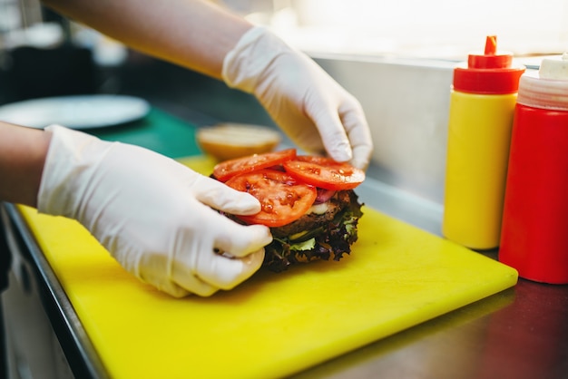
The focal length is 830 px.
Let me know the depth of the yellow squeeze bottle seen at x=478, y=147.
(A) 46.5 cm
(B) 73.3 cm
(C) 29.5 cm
(B)
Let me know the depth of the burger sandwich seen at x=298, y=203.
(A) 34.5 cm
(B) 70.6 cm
(B)
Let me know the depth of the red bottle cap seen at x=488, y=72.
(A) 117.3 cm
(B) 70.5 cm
(B)
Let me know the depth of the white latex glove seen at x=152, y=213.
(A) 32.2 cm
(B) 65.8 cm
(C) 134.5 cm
(B)
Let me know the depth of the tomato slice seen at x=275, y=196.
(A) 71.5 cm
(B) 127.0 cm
(A)
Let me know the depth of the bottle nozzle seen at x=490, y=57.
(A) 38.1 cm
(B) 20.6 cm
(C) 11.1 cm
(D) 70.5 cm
(D)
